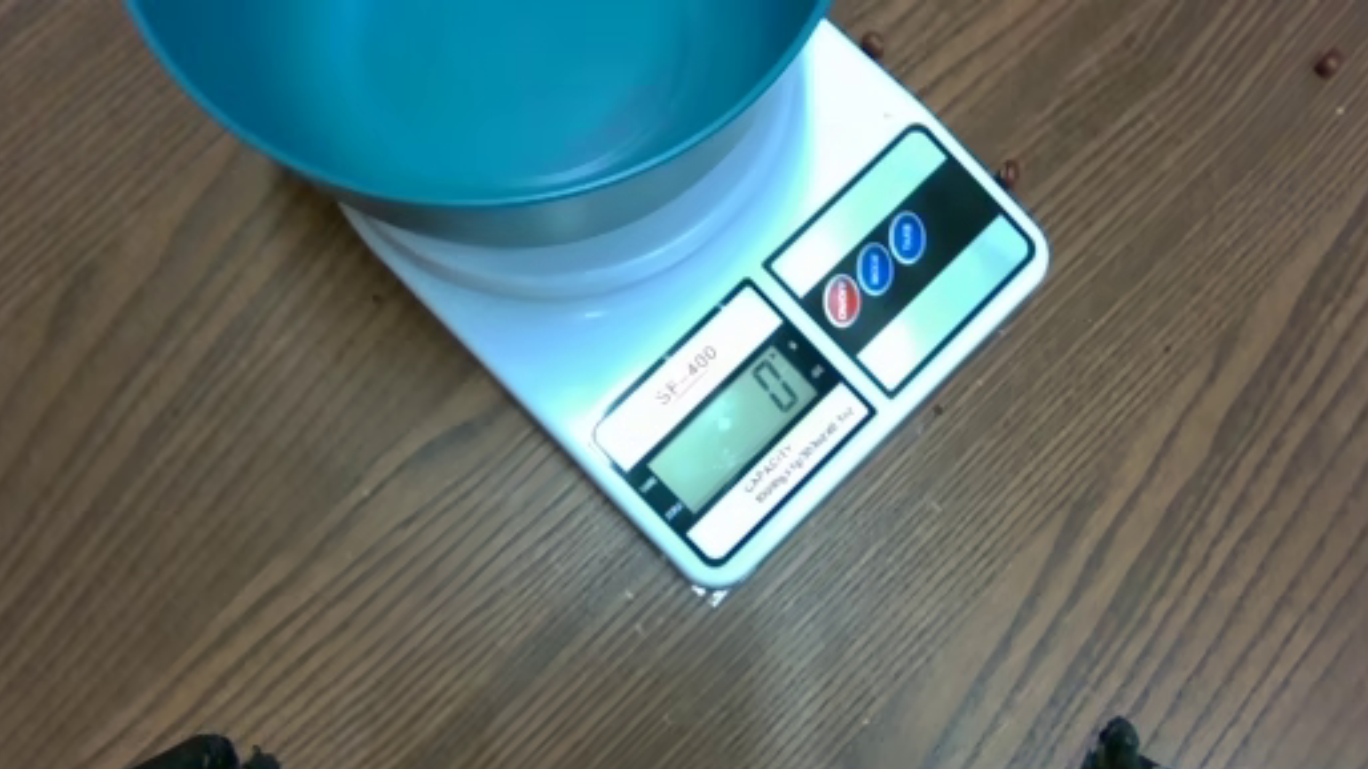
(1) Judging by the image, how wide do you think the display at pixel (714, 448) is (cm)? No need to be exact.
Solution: Somewhere near 2 cm.
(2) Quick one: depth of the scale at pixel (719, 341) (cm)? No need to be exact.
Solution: It's about 26 cm away.
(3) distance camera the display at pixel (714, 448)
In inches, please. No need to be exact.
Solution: 10 in from the camera.
